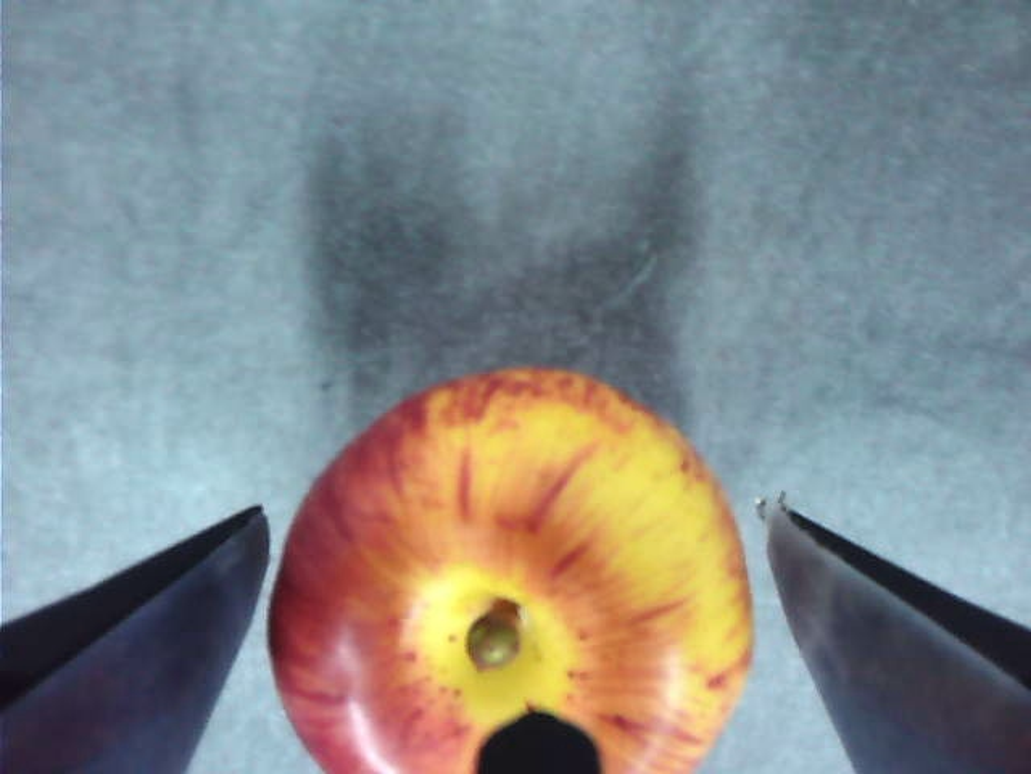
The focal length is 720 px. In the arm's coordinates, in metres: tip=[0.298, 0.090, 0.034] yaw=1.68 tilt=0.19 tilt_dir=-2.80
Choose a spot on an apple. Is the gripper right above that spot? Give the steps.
Apple: at (513, 565)
Where the gripper would land: (527, 525)
Gap right in the image ≈ -0.001 m
Gap up in the image ≈ 0.009 m, after correcting for the viewing angle (in raw pixels, the point is below the landing spot)
Image right, in the arm's axes = (cos(yaw), sin(yaw)) = (cos(1.68), sin(1.68)) = (-0.109, 0.994)
Image up, in the arm's axes = (-sin(yaw), cos(yaw)) = (-0.994, -0.109)
Move = gap right × image right + gap up × image up = -0.001 × (-0.109, 0.994) + 0.009 × (-0.994, -0.109) = (-0.009, -0.002) m
Target = tip + move = (0.298, 0.090) + (-0.009, -0.002) = (0.289, 0.088) m
Distance to move = √((-0.009)² + (-0.002)²) = 0.009 m
Lined up (within 0.02 m)? 0.009 < 0.02, so yes
